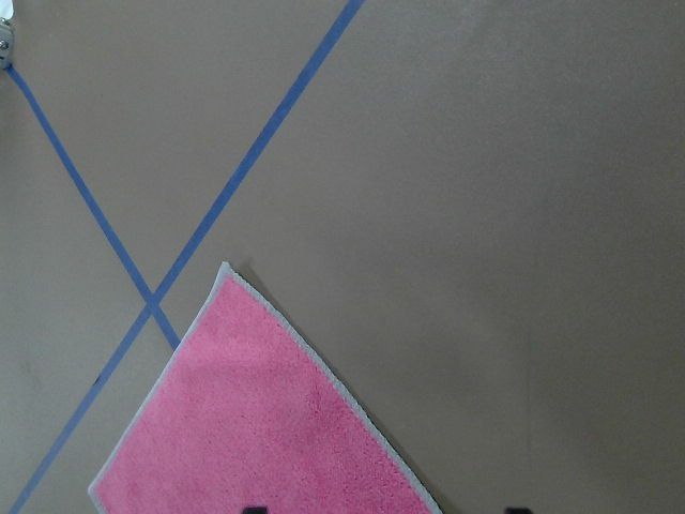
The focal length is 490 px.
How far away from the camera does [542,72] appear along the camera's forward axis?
0.236m

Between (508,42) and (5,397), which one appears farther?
(5,397)

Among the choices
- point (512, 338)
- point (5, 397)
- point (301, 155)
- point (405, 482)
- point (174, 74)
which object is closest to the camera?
point (512, 338)

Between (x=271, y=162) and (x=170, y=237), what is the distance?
0.108m

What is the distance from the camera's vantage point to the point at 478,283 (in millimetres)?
246

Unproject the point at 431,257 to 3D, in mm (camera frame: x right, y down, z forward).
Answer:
(47, 1, 260)

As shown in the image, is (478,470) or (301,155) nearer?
(478,470)

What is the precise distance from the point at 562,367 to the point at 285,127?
214 millimetres

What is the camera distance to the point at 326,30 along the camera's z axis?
0.307m

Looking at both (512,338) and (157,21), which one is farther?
(157,21)

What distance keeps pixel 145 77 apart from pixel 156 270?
0.161 meters

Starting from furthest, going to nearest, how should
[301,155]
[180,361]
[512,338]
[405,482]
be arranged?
[180,361] > [301,155] > [405,482] > [512,338]

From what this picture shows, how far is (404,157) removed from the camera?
27.3 centimetres

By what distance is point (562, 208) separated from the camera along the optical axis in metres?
0.227

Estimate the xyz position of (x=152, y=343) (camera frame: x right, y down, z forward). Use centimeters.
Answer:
(-14.6, 6.8, 37.9)

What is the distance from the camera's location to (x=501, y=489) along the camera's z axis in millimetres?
234

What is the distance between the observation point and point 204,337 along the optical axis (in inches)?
13.50

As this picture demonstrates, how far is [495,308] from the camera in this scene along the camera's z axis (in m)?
0.241

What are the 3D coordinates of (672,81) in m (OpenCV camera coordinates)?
(0.139, -0.073, 0.207)

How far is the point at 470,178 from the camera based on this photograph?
9.90 inches

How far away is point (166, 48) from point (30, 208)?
0.233 metres

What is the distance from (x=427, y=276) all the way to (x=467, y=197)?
46mm

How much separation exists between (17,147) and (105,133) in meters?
0.161
